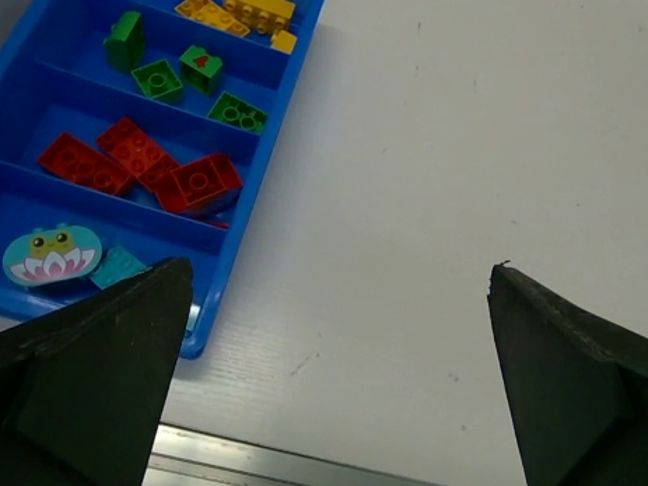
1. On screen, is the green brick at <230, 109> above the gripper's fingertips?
yes
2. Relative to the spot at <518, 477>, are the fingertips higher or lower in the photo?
higher
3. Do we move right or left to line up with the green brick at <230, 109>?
left
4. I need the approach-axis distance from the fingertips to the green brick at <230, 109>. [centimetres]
27.9 centimetres
